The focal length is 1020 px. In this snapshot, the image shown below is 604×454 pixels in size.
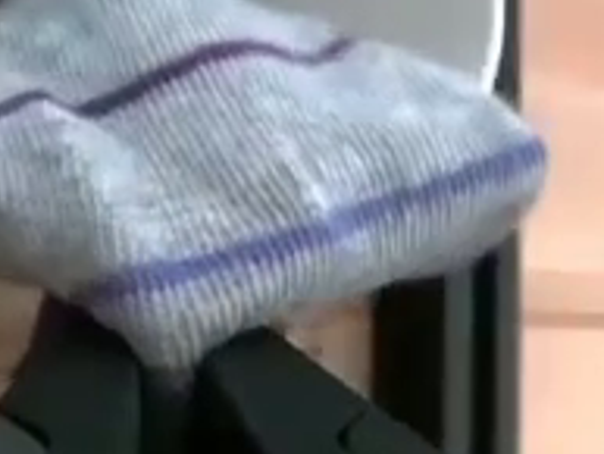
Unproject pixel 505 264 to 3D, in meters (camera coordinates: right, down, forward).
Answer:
(0.038, 0.007, 0.216)

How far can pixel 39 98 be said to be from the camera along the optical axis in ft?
0.317

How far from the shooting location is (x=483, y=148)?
0.363ft

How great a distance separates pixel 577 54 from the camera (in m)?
0.250

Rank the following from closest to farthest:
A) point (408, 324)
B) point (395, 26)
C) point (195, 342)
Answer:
point (195, 342) → point (395, 26) → point (408, 324)

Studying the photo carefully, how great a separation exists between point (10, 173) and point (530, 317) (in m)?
0.166

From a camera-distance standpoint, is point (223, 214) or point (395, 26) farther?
point (395, 26)

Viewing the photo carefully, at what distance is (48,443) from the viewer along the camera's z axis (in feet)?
0.220

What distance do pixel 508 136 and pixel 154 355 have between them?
0.158 feet

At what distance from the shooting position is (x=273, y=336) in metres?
0.091

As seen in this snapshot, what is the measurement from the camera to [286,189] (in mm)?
96

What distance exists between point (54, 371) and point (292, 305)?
2.5 centimetres

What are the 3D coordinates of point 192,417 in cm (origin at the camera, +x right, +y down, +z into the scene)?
(-0.9, 1.6, 8.5)

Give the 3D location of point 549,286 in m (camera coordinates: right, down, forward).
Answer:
(0.052, 0.012, 0.241)

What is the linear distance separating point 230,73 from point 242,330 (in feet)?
0.083

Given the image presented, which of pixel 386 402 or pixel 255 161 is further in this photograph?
pixel 386 402

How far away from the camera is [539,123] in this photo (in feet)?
0.791

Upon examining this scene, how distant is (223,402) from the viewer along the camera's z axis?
0.256 feet

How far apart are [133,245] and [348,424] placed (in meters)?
0.025

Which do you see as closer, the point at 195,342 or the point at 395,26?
the point at 195,342

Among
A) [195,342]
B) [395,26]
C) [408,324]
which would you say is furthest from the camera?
[408,324]

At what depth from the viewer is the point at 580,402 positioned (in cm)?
24.6
